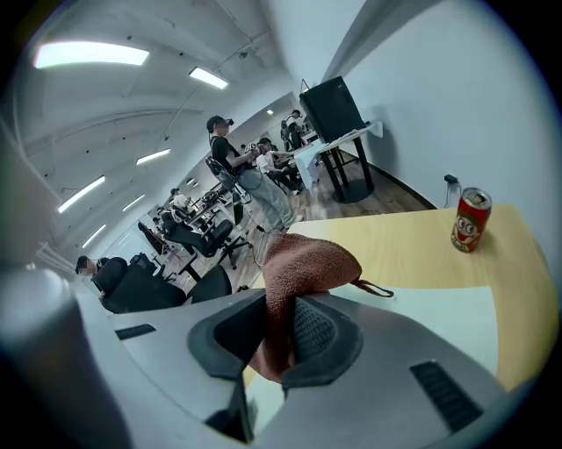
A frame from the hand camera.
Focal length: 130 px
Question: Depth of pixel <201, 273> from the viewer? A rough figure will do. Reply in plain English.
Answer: The distance between the lens and pixel <201, 273> is 7 ft.

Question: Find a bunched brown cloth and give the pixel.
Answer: <303, 263>

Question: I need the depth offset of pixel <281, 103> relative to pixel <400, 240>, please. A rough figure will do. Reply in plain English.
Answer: Pixel <281, 103> sits deeper in the scene than pixel <400, 240>, by 11 ft.

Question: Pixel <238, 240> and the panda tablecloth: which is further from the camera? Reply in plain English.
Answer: The camera can't see the panda tablecloth from here.

